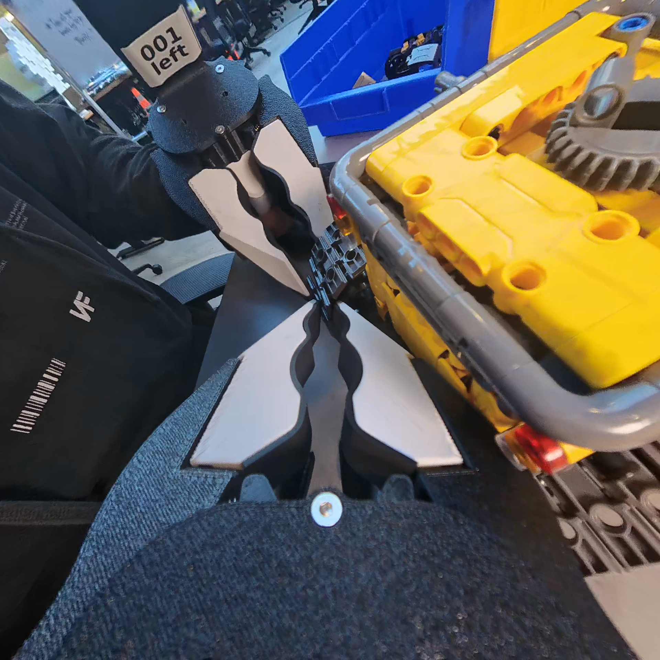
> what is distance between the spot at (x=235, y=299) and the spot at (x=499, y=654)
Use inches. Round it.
They're about 12 in apart.
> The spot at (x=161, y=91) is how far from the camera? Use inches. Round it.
Around 7 in.
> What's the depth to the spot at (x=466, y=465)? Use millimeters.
63 mm, roughly.
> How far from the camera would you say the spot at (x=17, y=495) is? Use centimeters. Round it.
Maybe 16 cm.
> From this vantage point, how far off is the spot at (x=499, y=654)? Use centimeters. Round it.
Close to 4 cm.
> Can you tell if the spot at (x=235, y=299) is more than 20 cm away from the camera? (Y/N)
Y
